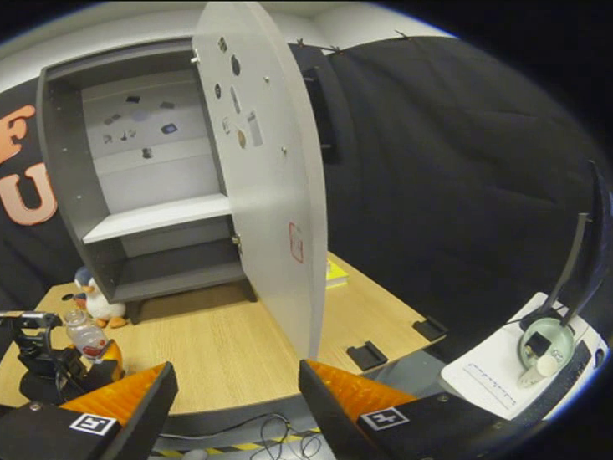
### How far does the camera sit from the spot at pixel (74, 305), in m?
0.666

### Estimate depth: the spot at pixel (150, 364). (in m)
0.472

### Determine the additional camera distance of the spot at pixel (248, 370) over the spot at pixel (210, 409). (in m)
0.104

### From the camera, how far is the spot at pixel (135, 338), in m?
0.555

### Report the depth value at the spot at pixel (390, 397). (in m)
0.093

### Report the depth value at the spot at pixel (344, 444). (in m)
0.071

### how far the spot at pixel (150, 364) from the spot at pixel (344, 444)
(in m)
0.612

